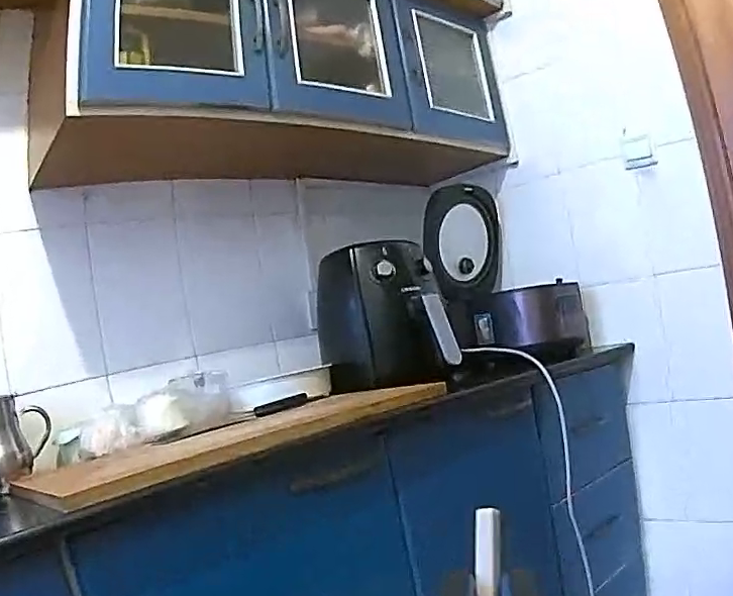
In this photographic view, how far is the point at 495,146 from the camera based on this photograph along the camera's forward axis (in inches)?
59.78

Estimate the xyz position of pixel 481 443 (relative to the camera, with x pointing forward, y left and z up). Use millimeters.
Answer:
(988, -188, -240)

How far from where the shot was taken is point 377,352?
1140 mm

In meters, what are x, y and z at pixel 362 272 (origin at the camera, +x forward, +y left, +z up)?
(1.164, 0.007, 0.048)

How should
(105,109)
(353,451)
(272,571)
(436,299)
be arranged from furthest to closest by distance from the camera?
(436,299)
(105,109)
(353,451)
(272,571)

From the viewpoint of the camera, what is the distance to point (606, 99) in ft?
4.51

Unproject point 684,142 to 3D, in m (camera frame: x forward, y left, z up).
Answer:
(1.239, -0.686, 0.380)

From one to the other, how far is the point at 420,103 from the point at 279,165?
33.6 centimetres

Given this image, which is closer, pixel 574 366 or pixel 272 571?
pixel 272 571

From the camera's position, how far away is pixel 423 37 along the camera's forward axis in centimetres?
140.4

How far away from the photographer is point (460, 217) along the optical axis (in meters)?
1.51

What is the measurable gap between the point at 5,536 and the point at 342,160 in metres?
1.09

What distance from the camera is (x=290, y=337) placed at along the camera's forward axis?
1390 millimetres

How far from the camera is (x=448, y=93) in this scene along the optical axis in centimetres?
143.2

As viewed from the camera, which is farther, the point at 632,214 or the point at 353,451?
the point at 632,214

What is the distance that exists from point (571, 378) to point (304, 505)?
68.5cm

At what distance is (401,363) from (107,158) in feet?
2.23

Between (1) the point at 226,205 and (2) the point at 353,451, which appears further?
(1) the point at 226,205

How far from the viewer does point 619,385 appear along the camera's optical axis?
1.35m

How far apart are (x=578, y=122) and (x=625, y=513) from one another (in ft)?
3.15

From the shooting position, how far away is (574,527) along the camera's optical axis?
1.14 metres

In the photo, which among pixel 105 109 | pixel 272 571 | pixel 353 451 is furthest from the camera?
pixel 105 109

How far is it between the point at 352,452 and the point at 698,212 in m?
0.94
